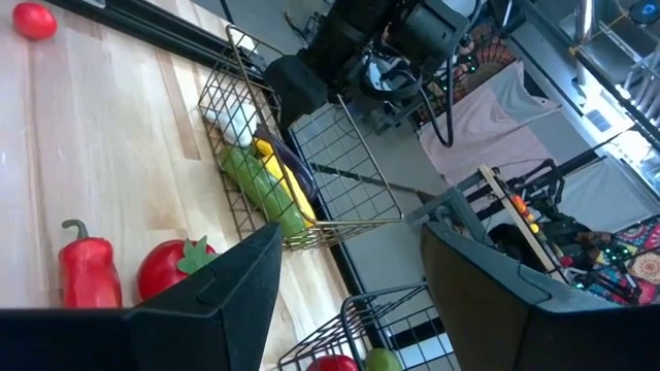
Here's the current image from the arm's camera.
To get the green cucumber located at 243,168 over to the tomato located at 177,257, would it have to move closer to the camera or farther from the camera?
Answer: closer
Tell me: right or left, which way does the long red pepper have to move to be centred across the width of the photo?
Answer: right
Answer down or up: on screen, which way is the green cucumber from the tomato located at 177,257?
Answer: up
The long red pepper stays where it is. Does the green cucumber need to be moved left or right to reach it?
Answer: left
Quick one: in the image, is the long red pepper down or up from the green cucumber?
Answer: down
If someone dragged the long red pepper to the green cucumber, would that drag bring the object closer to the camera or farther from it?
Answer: farther
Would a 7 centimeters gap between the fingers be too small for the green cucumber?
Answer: no
